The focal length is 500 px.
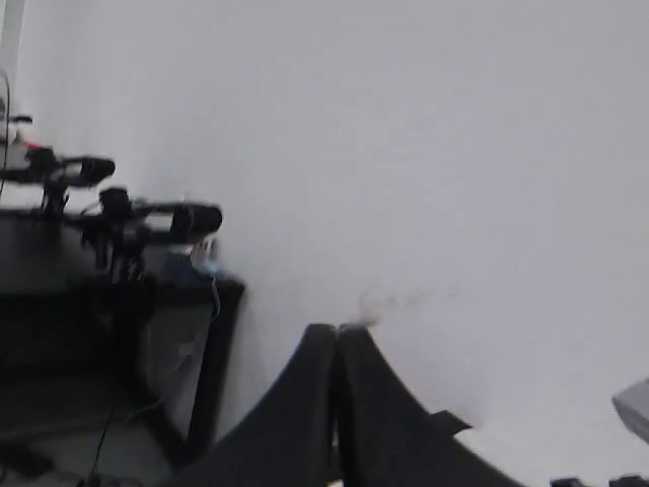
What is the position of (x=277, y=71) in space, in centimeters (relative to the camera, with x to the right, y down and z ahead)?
(-5.2, -16.4, 54.8)

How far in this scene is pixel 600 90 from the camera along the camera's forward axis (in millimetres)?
318

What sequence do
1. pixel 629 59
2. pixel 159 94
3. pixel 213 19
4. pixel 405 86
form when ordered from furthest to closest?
pixel 159 94 > pixel 213 19 > pixel 405 86 > pixel 629 59

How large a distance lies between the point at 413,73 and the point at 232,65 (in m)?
0.272

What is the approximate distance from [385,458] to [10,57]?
57.54 inches

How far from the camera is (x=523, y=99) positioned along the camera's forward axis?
0.352 metres

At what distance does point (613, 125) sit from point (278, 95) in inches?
13.24

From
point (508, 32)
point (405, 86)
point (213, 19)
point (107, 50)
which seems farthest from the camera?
point (107, 50)

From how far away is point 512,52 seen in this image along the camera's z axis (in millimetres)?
358

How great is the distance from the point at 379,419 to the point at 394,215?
14.16 inches

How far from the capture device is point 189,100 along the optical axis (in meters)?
0.677

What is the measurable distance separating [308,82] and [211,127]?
7.02 inches

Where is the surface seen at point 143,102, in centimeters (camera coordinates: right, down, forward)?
(-27.7, -18.2, 76.9)

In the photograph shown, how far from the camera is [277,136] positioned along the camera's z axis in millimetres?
545

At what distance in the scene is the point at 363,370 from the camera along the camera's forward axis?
92 mm

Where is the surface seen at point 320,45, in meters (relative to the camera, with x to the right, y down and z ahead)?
(-0.004, -0.176, 0.501)

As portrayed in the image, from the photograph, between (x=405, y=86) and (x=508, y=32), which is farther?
(x=405, y=86)

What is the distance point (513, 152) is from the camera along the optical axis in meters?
0.356

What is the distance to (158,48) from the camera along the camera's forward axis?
0.738 m

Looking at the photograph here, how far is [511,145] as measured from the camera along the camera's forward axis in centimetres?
35.7

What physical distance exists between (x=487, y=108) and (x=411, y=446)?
13.39 inches

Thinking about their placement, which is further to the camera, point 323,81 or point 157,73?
point 157,73

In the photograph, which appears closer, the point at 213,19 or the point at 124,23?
the point at 213,19
